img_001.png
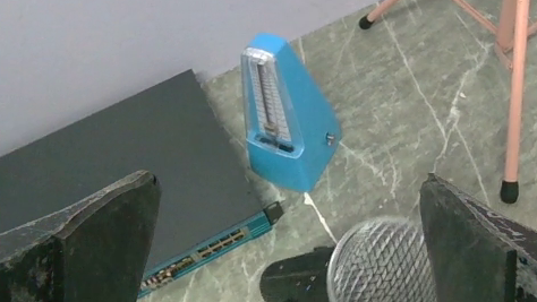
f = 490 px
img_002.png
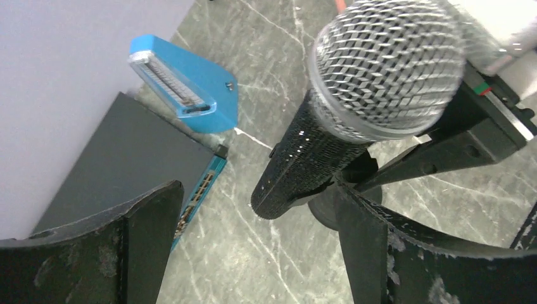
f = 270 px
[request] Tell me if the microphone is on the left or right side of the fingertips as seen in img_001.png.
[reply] right
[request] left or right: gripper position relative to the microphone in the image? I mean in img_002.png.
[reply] left
